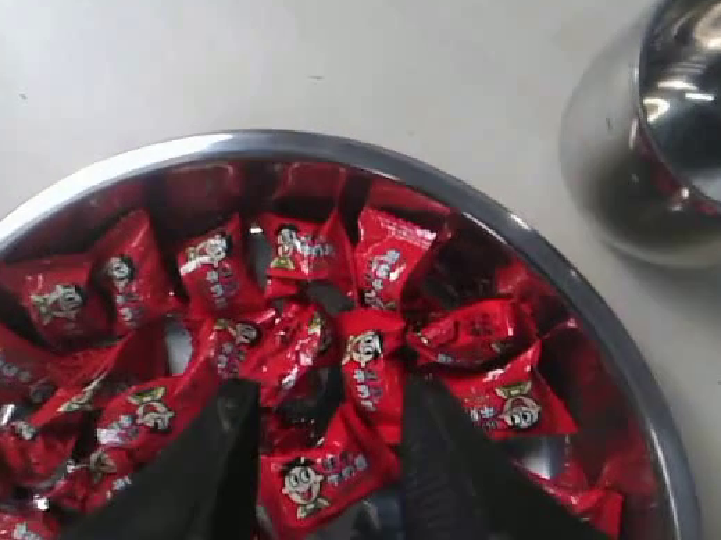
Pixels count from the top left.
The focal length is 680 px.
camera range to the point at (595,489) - 20 cm.
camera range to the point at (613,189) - 17 cm.
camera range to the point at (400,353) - 21 cm.
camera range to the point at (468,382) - 20 cm.
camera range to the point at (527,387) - 20 cm.
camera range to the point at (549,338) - 20 cm.
